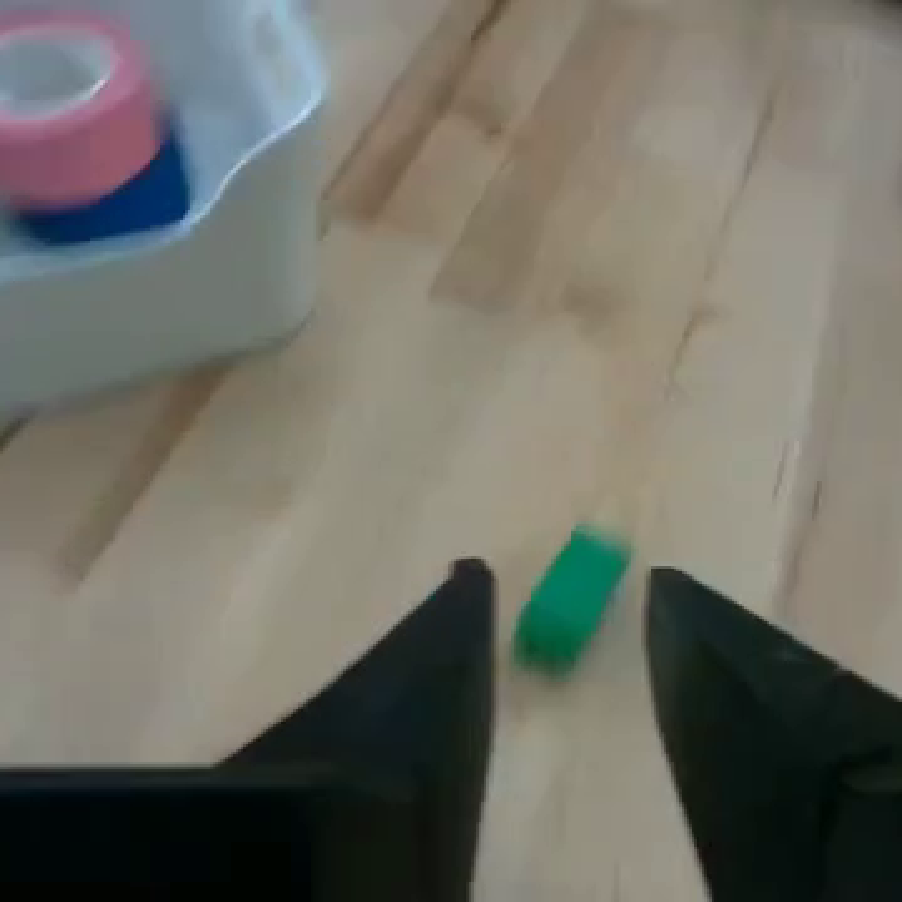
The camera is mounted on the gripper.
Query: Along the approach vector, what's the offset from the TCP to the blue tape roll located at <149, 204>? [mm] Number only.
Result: 174
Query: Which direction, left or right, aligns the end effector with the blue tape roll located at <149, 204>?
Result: left
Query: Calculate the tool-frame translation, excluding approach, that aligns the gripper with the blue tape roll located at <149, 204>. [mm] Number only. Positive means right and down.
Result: -123, -44
